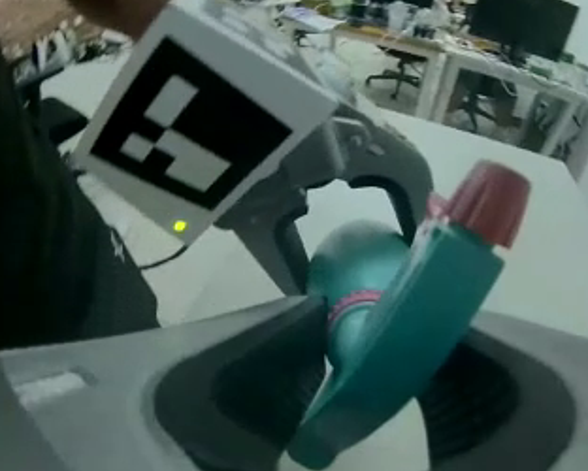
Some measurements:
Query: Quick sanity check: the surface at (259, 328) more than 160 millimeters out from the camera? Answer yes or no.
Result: No
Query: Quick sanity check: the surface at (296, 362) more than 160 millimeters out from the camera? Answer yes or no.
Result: No
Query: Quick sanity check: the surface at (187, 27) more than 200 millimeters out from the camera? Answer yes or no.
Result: No
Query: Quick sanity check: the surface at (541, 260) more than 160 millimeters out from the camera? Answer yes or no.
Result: Yes
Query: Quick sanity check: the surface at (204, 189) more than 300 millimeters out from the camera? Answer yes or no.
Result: No
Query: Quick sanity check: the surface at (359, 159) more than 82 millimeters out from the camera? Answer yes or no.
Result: Yes
